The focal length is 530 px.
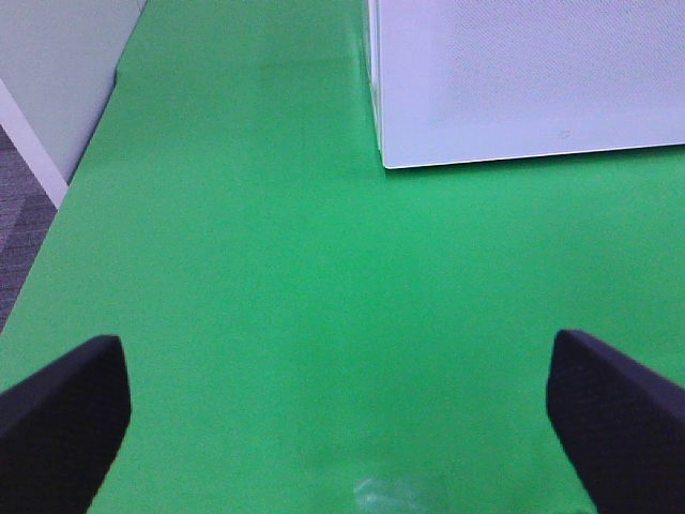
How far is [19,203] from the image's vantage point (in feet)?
6.026

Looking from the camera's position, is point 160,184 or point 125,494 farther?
point 160,184

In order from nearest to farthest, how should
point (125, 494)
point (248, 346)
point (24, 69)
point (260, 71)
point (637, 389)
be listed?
point (637, 389) → point (125, 494) → point (248, 346) → point (24, 69) → point (260, 71)

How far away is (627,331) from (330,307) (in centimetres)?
23.4

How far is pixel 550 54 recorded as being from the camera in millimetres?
473

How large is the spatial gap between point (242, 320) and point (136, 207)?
0.205 metres

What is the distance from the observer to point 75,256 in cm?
52.5

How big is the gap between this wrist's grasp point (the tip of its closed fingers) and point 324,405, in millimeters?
287

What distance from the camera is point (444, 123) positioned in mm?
518

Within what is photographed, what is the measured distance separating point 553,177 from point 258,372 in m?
0.347

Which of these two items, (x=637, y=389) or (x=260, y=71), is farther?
(x=260, y=71)

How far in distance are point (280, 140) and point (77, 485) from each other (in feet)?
1.811

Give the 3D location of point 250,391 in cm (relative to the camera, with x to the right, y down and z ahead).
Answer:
(-6.8, 12.1, 40.5)

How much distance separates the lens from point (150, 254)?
0.518m

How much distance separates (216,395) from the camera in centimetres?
40.6

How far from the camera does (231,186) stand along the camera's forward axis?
0.577m

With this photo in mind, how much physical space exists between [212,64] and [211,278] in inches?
16.32

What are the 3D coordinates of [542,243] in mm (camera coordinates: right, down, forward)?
(182, 9, 478)

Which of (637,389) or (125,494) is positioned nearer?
(637,389)

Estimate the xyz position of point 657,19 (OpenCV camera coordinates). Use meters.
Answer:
(0.271, -0.183, 0.455)

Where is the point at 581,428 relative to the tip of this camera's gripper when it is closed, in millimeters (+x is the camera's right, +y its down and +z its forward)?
(49, 8, -12)

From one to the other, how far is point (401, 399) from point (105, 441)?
0.999ft

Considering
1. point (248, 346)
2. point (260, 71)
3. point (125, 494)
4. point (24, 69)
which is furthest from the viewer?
point (260, 71)

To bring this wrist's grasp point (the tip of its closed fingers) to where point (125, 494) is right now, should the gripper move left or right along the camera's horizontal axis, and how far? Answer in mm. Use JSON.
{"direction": "left", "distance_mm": 145}

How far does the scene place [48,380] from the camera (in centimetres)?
9.4

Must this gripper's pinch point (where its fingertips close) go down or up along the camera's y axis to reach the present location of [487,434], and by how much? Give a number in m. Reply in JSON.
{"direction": "down", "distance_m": 0.106}

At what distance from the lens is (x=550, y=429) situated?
1.193ft
